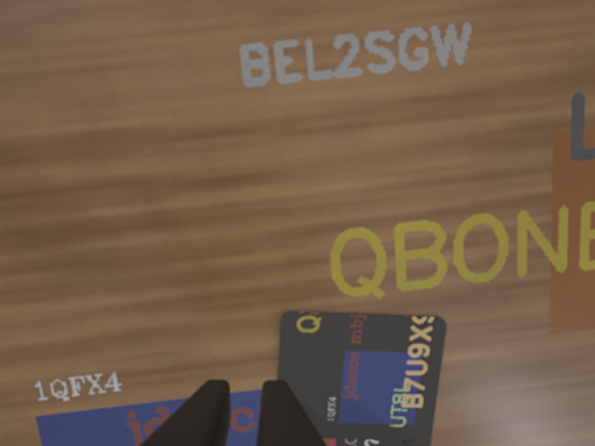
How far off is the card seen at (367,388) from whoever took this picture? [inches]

About 5.6 inches from the camera.

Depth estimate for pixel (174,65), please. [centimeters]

Roughly 12.0 centimeters from the viewpoint.

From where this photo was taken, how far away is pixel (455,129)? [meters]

Its depth is about 0.129 meters.

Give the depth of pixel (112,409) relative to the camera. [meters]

0.138 meters or so.

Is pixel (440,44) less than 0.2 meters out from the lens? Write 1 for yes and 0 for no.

1

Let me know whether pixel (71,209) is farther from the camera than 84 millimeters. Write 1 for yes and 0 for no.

1

